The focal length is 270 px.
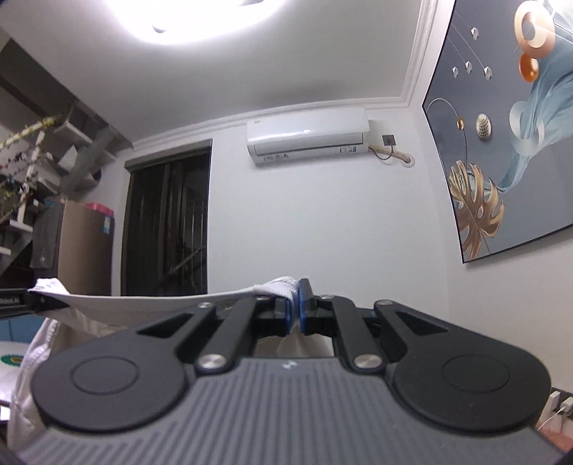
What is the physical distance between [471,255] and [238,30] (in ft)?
5.585

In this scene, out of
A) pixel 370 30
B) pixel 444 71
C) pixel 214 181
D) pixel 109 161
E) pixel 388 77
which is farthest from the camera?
pixel 109 161

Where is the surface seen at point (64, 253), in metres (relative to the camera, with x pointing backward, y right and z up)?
(-1.423, -1.658, -0.229)

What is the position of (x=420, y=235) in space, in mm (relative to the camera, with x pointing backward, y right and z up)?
(-1570, 836, -85)

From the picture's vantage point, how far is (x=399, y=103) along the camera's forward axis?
179.6 centimetres

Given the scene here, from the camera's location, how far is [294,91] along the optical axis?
1730 millimetres

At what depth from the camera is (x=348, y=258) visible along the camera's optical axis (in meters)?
1.618

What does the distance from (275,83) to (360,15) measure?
755mm

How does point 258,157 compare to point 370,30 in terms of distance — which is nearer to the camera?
point 370,30

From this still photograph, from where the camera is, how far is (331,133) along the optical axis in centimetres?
163.0

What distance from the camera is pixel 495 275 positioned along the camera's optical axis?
90.1 cm

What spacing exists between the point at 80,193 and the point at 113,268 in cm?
102.5

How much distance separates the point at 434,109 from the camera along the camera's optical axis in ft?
4.246

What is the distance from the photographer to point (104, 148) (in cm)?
189.7

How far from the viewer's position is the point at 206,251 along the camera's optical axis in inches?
74.30

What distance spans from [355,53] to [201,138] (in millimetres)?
1366

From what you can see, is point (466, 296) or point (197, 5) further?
point (466, 296)

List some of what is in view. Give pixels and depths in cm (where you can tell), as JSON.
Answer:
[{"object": "white garment", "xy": [143, 304]}, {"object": "air conditioner", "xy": [308, 134], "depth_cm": 165.1}]
